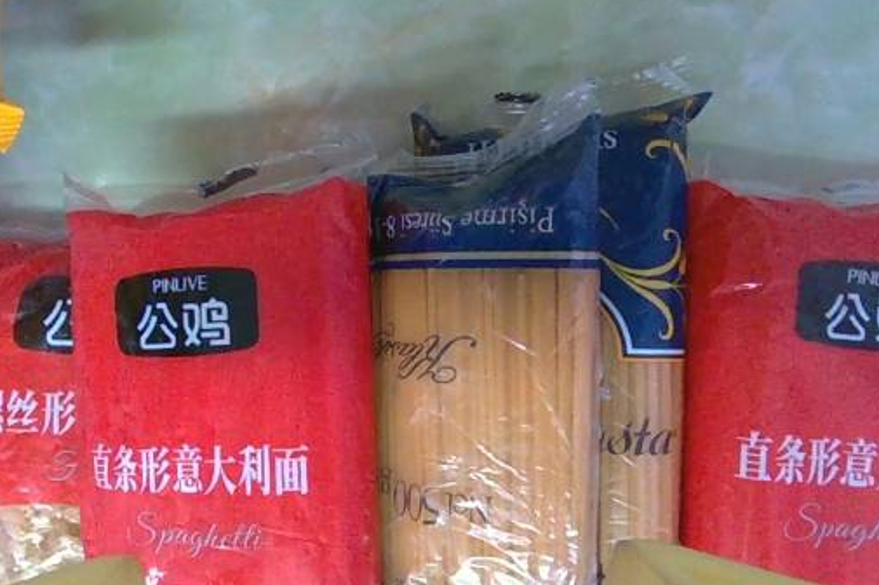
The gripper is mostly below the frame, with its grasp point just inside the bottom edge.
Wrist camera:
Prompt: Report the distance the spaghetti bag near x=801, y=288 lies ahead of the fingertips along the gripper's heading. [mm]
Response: Approximately 82 mm.

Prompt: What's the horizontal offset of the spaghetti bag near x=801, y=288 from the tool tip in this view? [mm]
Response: 105 mm to the right.

